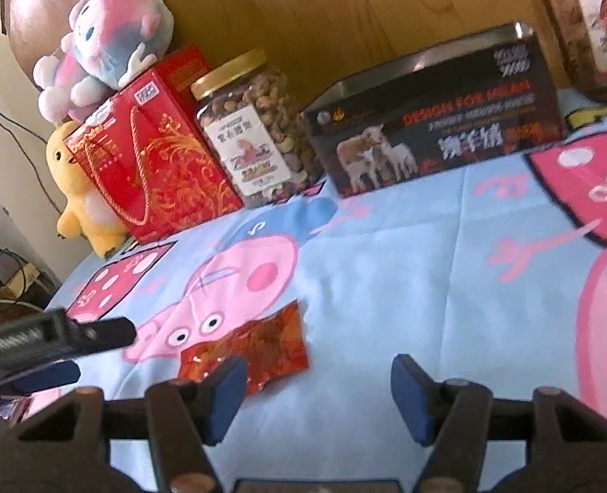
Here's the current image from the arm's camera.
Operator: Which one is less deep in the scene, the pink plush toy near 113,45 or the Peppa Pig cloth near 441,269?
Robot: the Peppa Pig cloth
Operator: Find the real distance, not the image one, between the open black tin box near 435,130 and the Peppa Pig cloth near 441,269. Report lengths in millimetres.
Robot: ~126 mm
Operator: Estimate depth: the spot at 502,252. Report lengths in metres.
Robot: ~0.202 m
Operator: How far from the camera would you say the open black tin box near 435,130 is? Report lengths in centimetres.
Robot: ~29.3 cm
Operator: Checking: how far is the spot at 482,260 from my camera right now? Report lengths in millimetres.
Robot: ~205 mm
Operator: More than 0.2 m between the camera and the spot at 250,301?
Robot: yes
